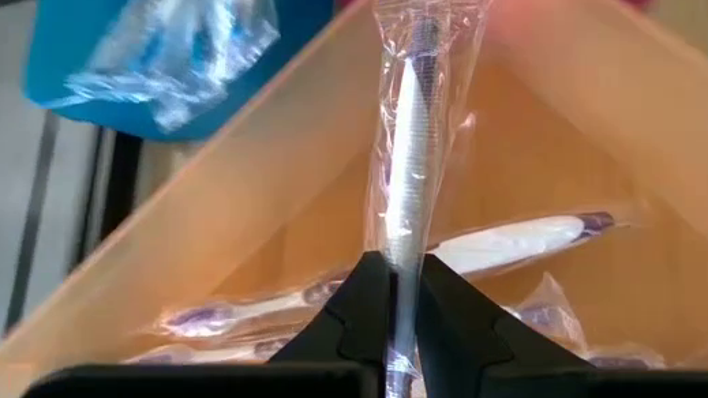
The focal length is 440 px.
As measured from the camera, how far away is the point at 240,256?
0.676ft

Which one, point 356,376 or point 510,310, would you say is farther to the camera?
point 510,310

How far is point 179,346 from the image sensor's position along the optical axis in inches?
7.68

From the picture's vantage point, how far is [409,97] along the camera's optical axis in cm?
10.8

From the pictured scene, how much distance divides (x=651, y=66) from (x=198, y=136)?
197 millimetres

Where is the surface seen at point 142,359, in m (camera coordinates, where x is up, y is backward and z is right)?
(-0.071, -0.194, -0.093)

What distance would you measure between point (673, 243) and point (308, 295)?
13.8 cm

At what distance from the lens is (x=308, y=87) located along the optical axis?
0.534ft

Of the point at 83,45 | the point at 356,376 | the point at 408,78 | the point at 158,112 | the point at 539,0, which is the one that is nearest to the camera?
the point at 356,376

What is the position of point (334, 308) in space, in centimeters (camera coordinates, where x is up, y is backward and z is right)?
(-1.9, -7.5, -0.3)

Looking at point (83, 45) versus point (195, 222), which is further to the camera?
point (83, 45)

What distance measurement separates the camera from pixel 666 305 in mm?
149

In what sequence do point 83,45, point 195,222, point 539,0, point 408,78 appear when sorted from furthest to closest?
point 83,45 → point 195,222 → point 539,0 → point 408,78

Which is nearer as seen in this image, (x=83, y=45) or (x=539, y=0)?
(x=539, y=0)

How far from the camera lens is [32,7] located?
1860mm

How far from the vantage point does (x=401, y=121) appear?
0.358 ft

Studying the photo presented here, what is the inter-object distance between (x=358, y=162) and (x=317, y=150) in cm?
2.0

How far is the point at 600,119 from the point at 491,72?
0.165 ft

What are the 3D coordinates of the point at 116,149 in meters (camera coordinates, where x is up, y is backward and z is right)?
(0.027, -0.240, -0.128)

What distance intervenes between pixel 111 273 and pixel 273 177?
2.94 inches

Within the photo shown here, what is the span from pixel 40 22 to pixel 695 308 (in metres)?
0.293

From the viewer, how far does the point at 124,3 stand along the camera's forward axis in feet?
0.801

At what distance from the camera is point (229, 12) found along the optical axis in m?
0.154
